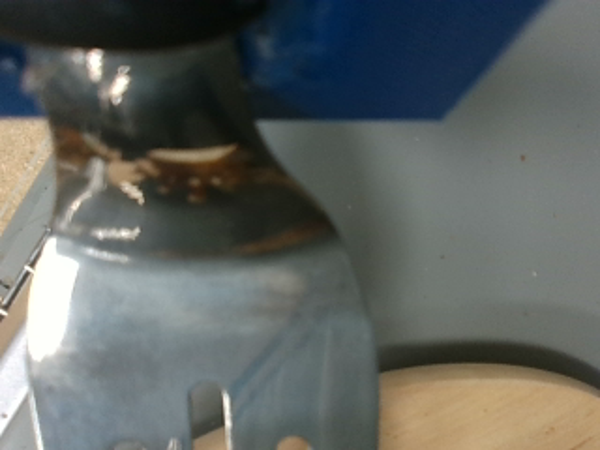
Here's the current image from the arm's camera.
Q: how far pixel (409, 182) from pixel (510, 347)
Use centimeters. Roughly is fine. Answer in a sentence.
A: The estimated distance from pixel (510, 347) to pixel (409, 182) is 5 cm.
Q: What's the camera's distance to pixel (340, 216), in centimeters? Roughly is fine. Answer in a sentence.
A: Looking through the camera, pixel (340, 216) is about 13 cm away.
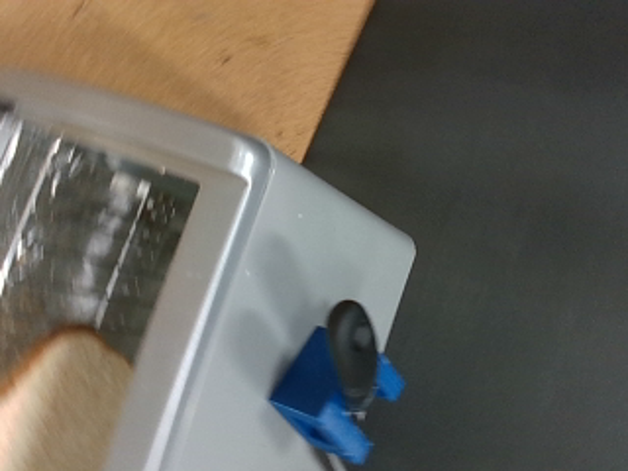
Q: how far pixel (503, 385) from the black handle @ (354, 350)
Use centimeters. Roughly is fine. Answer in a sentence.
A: The estimated distance from the black handle @ (354, 350) to pixel (503, 385) is 31 cm.
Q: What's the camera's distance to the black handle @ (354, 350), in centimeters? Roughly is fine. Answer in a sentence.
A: Looking through the camera, the black handle @ (354, 350) is about 25 cm away.
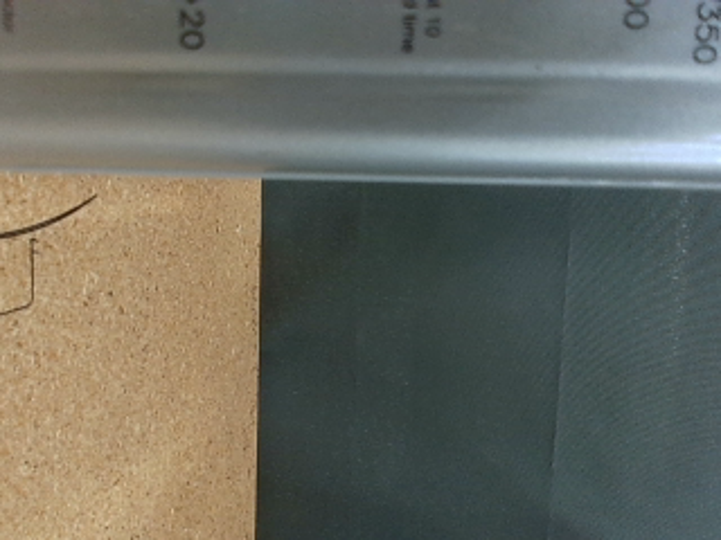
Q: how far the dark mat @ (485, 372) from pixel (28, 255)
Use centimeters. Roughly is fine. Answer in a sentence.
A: The estimated distance from pixel (28, 255) to the dark mat @ (485, 372) is 28 cm.
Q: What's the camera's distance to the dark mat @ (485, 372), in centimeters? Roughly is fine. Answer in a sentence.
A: Looking through the camera, the dark mat @ (485, 372) is about 43 cm away.
